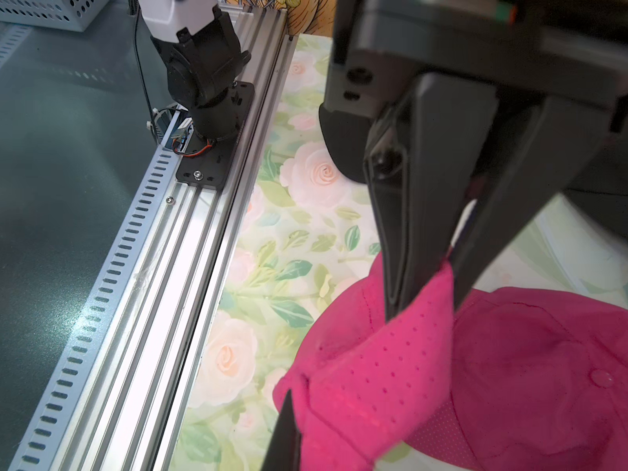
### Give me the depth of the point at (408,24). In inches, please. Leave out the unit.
2.6

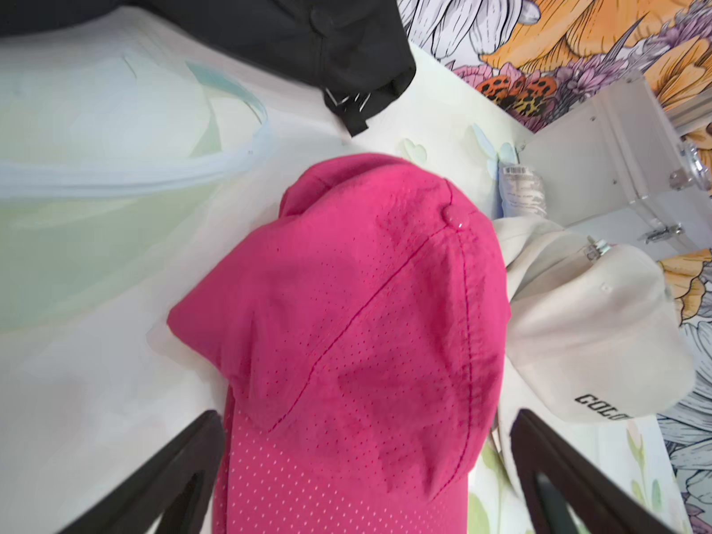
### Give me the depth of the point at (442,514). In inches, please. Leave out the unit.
7.1

